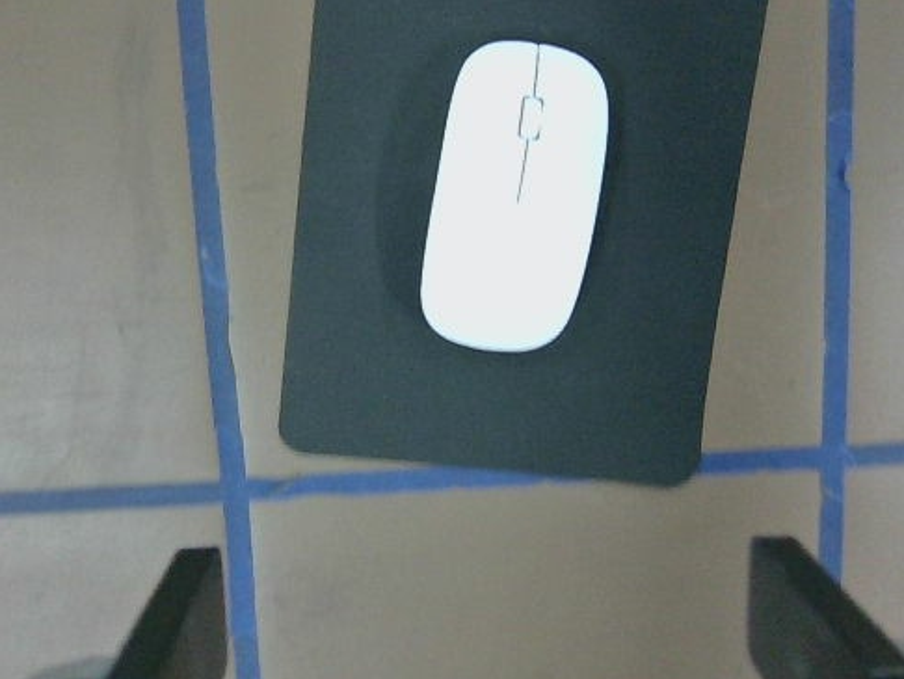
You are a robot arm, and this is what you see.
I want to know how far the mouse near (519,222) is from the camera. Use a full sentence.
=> The mouse near (519,222) lies at roughly 30.8 cm from the camera.
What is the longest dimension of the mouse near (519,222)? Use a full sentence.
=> A ruler laid along the mouse near (519,222) would read about 11.1 cm.
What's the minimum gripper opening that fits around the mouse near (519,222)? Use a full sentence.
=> The physical width of the mouse near (519,222) comes out to 5.8 cm.
